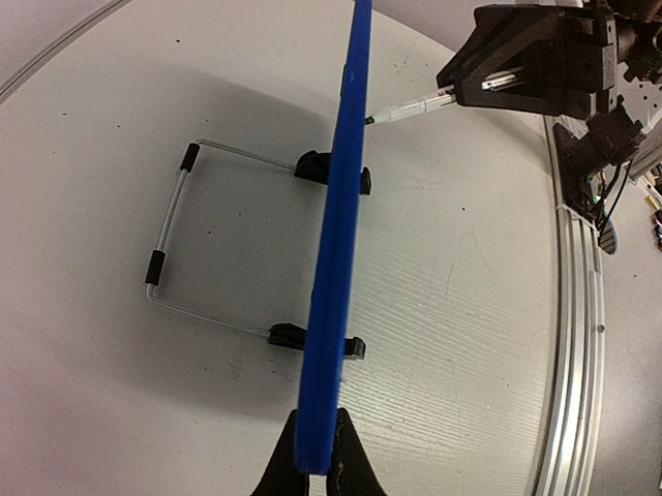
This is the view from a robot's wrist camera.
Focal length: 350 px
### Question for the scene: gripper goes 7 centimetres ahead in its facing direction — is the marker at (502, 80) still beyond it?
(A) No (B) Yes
(B)

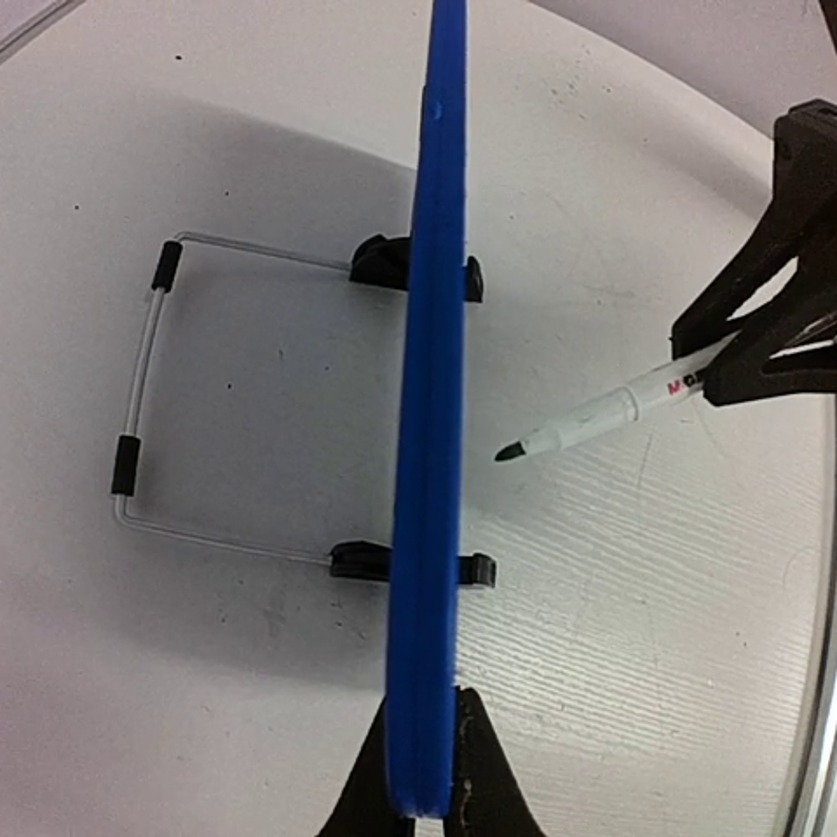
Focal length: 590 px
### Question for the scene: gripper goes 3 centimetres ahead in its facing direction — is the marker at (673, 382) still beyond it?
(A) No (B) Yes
(B)

